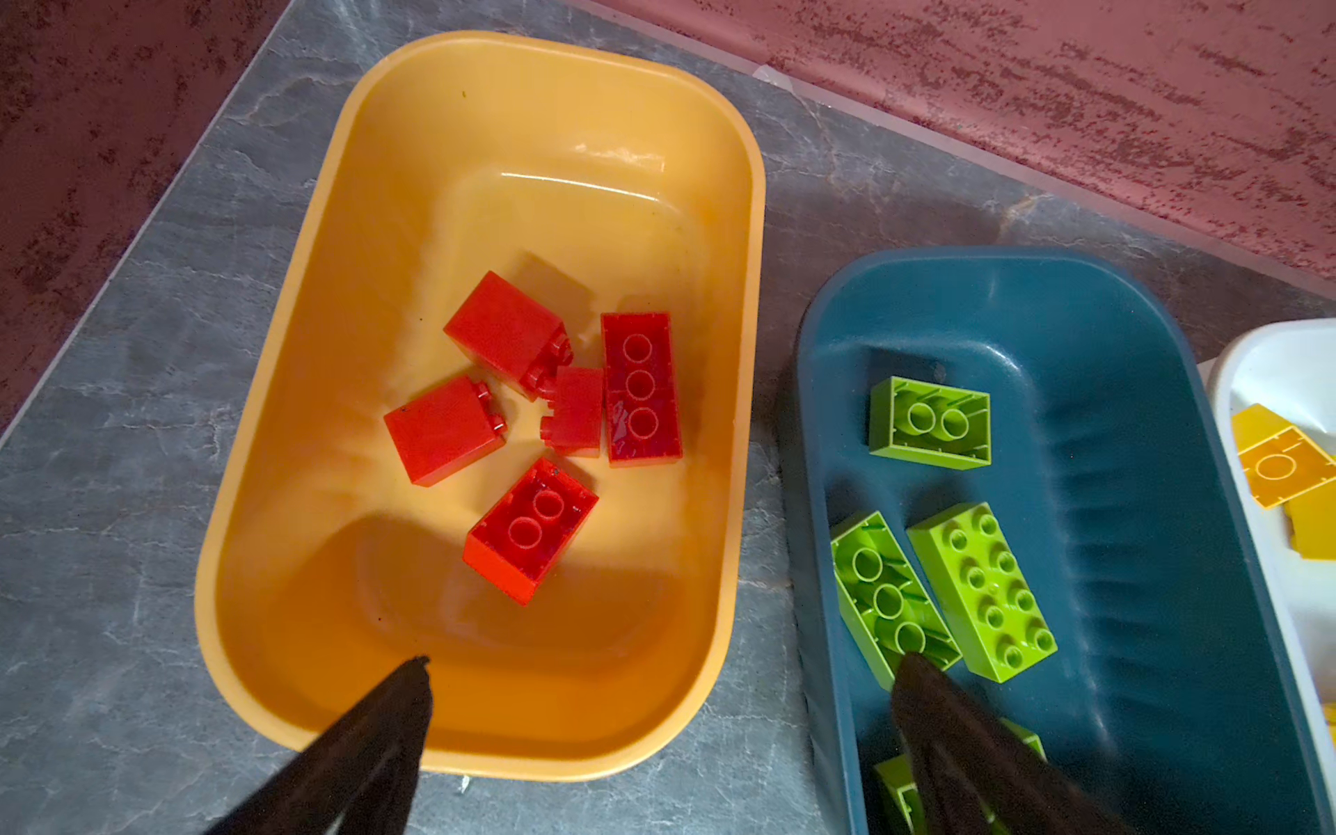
Q: Tell me how far into the scene the dark teal plastic tub at pixel column 1162, row 703 sits, measured from the camera. I need it in cm. Just the number.
A: 19.4
Q: Tell me how far into the scene the lime green oblong brick at pixel column 888, row 613 sits, measured from the camera. I need it in cm. Just the number.
A: 19.8
Q: Tell me how far into the scene the mustard yellow plastic tub at pixel column 559, row 166 sits, measured from the camera. I need it in cm. Just the number.
A: 23.9
Q: Longest visible extent of the mustard yellow plastic tub at pixel column 559, row 166? I need it in cm. Just the number.
A: 24.5
Q: The mustard yellow plastic tub at pixel column 559, row 166 — how wide is it in reality? I need it in cm. Just the number.
A: 16.3
